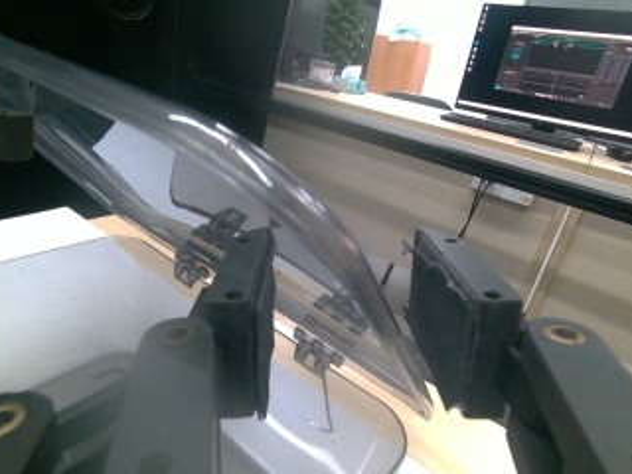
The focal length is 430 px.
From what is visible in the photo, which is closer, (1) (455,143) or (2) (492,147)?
(1) (455,143)

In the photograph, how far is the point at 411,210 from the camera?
1.435 m

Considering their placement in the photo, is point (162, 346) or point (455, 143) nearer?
point (162, 346)

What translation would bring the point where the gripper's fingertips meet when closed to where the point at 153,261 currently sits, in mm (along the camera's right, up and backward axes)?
(-116, -10, -175)

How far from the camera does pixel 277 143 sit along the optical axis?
1.692m

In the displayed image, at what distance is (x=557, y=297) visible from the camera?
126.9 cm

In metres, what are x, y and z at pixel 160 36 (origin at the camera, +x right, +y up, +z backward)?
(-0.500, 0.646, -1.361)

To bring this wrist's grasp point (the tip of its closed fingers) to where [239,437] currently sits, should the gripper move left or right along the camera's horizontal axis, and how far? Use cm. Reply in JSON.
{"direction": "left", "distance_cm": 5.5}

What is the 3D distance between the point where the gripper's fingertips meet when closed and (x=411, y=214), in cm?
136.5

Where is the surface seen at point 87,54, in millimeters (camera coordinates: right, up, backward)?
(-662, 530, -1218)

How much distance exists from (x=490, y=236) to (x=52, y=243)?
3.869 feet

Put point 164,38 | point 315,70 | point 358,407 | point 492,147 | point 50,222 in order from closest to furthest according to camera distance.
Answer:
point 358,407
point 50,222
point 492,147
point 164,38
point 315,70

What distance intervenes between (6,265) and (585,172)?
127.3cm

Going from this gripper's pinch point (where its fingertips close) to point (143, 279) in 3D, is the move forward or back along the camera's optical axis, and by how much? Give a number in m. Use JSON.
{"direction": "forward", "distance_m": 0.189}

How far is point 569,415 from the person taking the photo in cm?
5.6

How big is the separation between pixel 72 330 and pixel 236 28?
1.158m

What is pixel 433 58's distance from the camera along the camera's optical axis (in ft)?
12.508

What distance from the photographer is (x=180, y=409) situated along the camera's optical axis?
0.054 meters

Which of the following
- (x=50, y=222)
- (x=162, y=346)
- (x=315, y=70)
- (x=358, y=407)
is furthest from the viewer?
(x=315, y=70)

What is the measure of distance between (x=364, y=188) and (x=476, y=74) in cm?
58.4

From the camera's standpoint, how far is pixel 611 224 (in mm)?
1144

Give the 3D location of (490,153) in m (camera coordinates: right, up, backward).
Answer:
(0.419, 0.202, -1.039)

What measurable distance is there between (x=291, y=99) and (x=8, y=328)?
1.102m

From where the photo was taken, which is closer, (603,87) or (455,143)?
(455,143)

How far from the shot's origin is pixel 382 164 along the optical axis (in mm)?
1455

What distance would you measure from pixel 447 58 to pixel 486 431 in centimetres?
392.5

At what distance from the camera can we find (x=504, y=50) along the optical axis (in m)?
1.478
